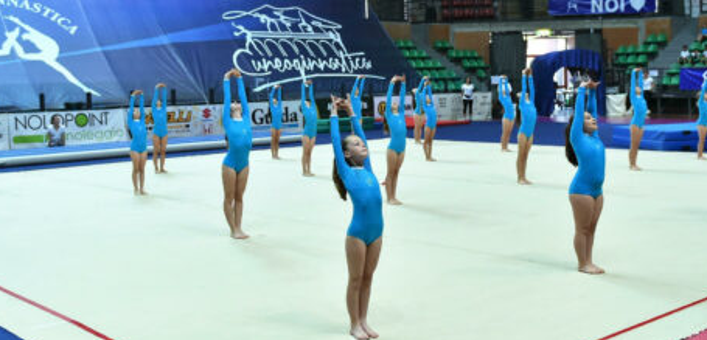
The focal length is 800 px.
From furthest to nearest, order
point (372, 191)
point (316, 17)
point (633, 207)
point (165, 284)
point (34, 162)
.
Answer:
1. point (316, 17)
2. point (34, 162)
3. point (633, 207)
4. point (165, 284)
5. point (372, 191)

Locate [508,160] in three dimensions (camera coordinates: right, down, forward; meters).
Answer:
(3.54, -0.21, 18.14)

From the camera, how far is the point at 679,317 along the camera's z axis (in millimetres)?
6228

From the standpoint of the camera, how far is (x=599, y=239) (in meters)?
9.26

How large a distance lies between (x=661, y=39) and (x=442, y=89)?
31.4ft

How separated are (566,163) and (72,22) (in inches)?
621

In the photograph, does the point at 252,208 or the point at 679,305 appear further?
the point at 252,208

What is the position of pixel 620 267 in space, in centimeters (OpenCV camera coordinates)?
(267, 98, 792)

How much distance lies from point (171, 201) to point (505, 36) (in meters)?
25.8

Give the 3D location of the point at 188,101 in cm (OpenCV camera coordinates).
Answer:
(-520, -216, 2559)

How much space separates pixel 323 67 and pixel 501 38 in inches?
423

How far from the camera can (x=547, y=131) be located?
26388mm

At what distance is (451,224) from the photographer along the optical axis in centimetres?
1055

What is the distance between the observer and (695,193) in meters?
12.5

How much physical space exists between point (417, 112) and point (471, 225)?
930 cm

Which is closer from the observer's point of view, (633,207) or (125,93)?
(633,207)

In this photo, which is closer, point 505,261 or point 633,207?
point 505,261

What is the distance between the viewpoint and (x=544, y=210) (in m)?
11.4

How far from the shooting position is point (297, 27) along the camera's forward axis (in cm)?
2982

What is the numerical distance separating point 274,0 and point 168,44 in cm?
504

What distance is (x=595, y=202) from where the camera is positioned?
7572 millimetres

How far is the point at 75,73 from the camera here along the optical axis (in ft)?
78.1

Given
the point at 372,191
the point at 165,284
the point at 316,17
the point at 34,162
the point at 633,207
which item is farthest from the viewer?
the point at 316,17
